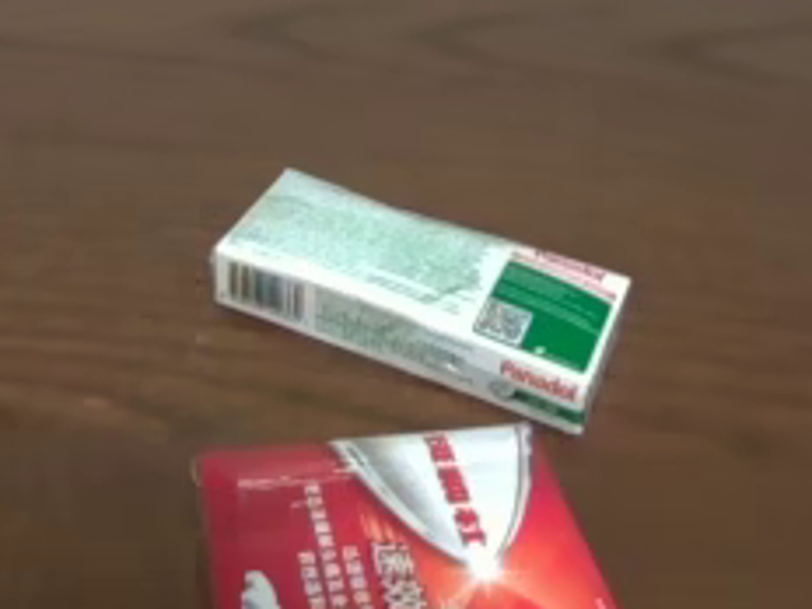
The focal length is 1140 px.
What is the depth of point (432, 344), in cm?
33.1
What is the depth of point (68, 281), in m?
0.376
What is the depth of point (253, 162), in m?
0.439
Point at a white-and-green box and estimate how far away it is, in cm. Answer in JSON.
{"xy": [421, 295], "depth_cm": 33.3}
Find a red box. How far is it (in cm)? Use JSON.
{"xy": [411, 593], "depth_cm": 24.0}
